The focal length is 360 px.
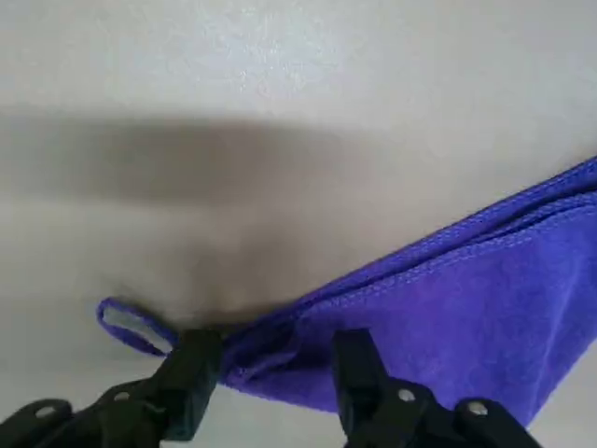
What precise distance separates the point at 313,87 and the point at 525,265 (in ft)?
0.417

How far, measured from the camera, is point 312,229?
16.1 cm

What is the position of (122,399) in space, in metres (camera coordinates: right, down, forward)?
(-0.046, 0.045, 0.093)

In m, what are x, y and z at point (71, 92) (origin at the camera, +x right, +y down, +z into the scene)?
(-0.083, -0.049, 0.130)

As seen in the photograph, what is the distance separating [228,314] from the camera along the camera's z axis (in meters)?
0.167

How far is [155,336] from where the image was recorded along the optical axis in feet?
0.536

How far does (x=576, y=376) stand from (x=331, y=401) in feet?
0.517

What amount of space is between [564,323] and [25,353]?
255 millimetres

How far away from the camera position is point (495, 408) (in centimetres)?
9.1

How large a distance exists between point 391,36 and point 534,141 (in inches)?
3.30

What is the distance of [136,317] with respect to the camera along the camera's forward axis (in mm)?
159

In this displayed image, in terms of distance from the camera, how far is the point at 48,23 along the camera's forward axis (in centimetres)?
12.2

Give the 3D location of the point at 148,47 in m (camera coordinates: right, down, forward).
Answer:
(-0.055, -0.065, 0.129)

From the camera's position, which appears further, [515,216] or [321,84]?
[515,216]

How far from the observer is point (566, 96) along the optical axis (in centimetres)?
16.1

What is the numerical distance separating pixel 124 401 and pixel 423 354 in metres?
0.138

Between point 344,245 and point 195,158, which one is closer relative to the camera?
point 195,158

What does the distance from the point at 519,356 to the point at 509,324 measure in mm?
19

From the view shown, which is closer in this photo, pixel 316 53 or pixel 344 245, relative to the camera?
pixel 316 53

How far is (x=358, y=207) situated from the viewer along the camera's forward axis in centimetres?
16.1

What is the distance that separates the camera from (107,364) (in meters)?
0.165
